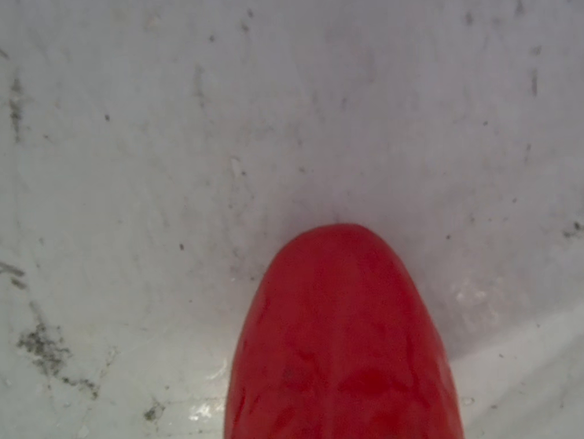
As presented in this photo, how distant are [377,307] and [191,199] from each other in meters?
0.054

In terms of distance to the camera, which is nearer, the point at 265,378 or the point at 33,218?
the point at 265,378

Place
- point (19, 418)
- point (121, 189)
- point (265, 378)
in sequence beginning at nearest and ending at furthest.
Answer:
point (265, 378) → point (121, 189) → point (19, 418)

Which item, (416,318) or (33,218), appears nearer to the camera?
(416,318)

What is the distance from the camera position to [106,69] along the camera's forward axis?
99 millimetres

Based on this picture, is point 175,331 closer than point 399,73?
No

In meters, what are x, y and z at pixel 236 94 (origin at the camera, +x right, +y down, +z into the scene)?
(-0.012, -0.026, 0.095)

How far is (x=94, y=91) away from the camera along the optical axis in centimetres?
10.0

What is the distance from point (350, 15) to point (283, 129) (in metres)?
0.027

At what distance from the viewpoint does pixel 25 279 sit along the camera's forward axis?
119mm

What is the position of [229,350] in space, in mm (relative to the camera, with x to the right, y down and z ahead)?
(-18, 36, 116)

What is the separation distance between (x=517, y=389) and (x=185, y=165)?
0.361 ft

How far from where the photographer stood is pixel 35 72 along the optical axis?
101mm

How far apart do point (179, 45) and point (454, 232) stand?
7.7cm

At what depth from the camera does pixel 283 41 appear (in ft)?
0.297

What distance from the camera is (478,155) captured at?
0.090m

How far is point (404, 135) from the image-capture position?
0.091 metres

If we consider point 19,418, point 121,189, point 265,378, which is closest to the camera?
point 265,378

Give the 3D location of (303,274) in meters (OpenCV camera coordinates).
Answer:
(0.003, 0.012, 0.087)

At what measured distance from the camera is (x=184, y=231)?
0.107m

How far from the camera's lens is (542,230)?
0.301 feet
